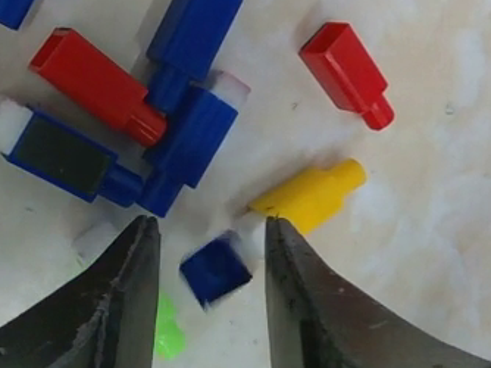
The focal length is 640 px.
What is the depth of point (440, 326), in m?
0.23
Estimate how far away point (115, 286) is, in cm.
10.0
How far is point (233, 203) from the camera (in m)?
0.18
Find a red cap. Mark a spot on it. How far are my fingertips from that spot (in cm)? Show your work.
Where the fingertips would meet: pixel (210, 235), depth: about 14.9 cm
Red cap: pixel (72, 64), depth: about 13.9 cm
Forward = object depth - fingertip depth = 13.9 - 14.9 = -1.0 cm
Right of the fingertips: about -3.0 cm
Down from the fingertips: about -3.9 cm
Straight-line distance = sqrt(forward^2 + right^2 + down^2) = sqrt((-1.0)^2 + (-3.0)^2 + (-3.9)^2) = 5.0 cm
